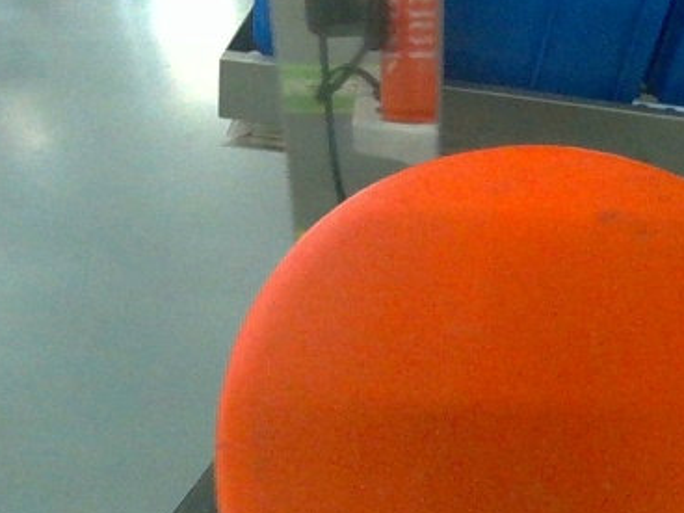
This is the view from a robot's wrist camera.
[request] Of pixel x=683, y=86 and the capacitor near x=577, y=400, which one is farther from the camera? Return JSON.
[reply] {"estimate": "pixel x=683, y=86"}
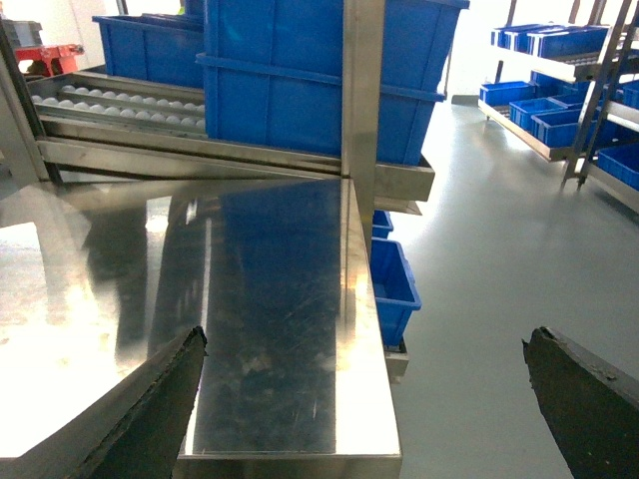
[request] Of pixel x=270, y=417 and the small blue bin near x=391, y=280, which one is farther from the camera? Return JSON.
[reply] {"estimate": "small blue bin near x=391, y=280"}
